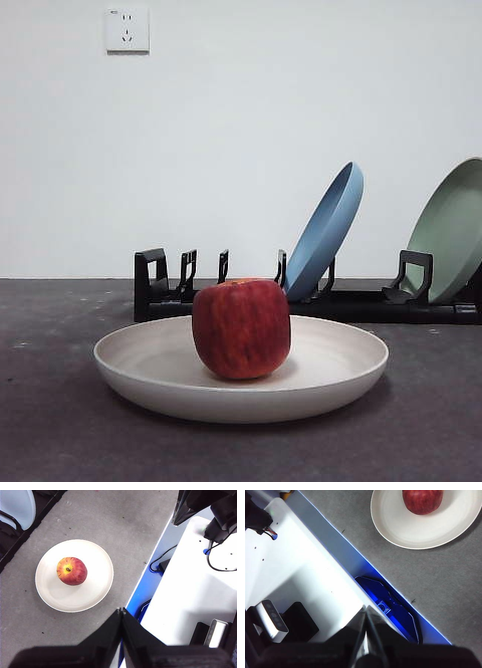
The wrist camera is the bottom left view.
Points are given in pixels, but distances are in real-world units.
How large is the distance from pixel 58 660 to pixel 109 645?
3.2 cm

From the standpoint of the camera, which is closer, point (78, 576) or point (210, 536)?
point (78, 576)

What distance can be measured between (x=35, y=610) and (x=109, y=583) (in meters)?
0.203

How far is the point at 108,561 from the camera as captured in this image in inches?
18.12

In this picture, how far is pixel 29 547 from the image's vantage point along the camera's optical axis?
490mm

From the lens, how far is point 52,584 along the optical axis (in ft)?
1.483

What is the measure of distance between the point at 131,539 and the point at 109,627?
43.0 centimetres

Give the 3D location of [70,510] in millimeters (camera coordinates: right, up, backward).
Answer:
(-158, 215, -528)

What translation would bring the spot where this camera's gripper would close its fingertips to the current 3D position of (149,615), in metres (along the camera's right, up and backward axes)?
(0.072, -0.063, -0.290)

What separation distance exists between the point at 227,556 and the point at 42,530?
0.540m

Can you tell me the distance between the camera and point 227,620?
421 millimetres

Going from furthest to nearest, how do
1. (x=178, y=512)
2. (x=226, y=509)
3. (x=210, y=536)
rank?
1. (x=210, y=536)
2. (x=226, y=509)
3. (x=178, y=512)

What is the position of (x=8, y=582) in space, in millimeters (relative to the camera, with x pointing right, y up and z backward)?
(-305, -10, -458)

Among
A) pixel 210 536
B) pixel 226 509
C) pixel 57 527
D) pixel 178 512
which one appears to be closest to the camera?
pixel 178 512

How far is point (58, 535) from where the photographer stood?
0.503 metres

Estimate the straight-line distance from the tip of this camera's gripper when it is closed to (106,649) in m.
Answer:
0.059

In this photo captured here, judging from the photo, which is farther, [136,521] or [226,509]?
[136,521]

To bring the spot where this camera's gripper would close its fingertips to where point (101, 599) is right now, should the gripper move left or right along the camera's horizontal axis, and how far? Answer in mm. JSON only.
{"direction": "left", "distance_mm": 50}

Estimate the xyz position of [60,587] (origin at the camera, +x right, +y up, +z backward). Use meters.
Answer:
(-0.162, -0.021, -0.449)

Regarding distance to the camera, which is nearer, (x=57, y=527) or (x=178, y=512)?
(x=178, y=512)

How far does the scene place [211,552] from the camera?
18.82 inches

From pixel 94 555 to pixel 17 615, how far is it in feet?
0.824

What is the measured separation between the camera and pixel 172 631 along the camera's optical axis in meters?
0.412

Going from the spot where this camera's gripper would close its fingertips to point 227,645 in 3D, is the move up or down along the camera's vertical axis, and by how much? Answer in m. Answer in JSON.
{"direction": "down", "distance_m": 0.107}

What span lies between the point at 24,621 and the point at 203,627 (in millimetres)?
445

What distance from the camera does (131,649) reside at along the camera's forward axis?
0.085m

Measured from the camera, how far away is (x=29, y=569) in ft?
1.541
